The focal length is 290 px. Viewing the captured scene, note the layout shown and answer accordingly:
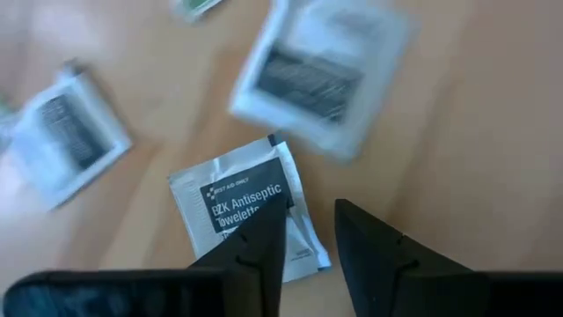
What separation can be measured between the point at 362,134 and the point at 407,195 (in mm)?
27

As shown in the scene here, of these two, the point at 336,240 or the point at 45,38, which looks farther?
the point at 45,38

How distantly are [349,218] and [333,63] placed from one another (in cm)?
5.6

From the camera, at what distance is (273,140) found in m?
0.110

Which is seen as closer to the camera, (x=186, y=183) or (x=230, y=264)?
(x=230, y=264)

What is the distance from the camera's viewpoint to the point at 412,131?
0.101 metres

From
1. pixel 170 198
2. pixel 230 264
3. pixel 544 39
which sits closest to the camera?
pixel 230 264

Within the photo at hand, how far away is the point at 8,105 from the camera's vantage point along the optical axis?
0.459ft

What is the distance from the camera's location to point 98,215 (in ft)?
0.434

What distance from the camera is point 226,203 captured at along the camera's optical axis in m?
0.116

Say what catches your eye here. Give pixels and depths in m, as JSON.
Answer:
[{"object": "wipe packet", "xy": [242, 204], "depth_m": 0.114}]

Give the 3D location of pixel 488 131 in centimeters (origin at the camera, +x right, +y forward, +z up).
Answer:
(6.9, 9.6, 1.0)

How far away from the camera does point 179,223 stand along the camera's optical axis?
12.3 cm

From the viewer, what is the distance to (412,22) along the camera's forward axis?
9.9cm

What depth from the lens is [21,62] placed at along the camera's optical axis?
137 millimetres

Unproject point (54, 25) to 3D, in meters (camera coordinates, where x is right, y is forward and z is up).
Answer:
(-0.107, 0.132, 0.063)

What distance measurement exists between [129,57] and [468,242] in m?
0.154

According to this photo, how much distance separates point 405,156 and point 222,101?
7.3cm
